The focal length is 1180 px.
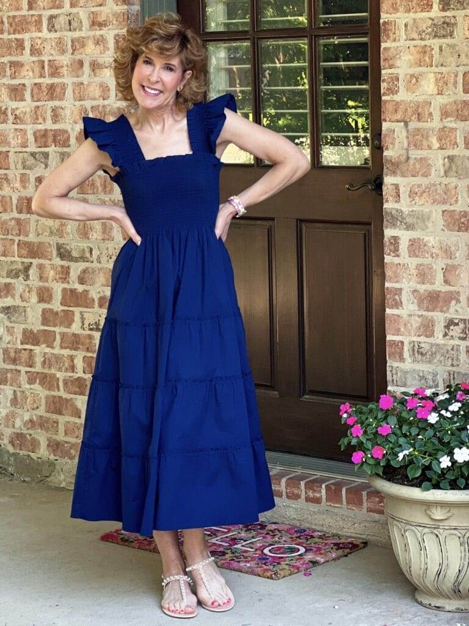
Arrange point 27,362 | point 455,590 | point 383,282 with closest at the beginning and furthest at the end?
point 455,590 → point 383,282 → point 27,362

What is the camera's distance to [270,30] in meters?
4.67

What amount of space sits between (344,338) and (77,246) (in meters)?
1.24

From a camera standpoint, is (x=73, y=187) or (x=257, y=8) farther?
(x=257, y=8)

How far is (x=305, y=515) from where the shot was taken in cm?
450

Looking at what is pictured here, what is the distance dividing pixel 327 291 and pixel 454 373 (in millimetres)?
798

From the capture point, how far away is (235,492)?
11.7ft

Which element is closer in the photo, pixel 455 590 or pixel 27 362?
pixel 455 590

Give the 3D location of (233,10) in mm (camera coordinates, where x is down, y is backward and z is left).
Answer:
(-1225, -4773, 4)

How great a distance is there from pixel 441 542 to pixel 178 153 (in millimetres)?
1426

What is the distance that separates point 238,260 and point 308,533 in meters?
1.17

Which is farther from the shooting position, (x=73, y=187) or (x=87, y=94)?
(x=87, y=94)

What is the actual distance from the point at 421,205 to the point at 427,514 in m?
1.09

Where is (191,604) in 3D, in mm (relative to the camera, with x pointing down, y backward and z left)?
(914, -3703, 135)

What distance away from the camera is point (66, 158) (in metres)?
5.04

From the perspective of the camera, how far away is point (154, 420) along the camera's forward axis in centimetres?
352

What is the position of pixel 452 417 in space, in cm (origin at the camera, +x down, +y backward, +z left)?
(32, -365, -67)

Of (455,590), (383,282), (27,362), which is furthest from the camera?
(27,362)

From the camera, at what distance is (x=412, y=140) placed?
4016 mm

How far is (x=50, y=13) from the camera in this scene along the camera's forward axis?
500 cm

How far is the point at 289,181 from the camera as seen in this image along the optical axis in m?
3.74

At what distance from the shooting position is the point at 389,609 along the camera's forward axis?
145 inches

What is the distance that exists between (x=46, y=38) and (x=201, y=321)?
2.00 m
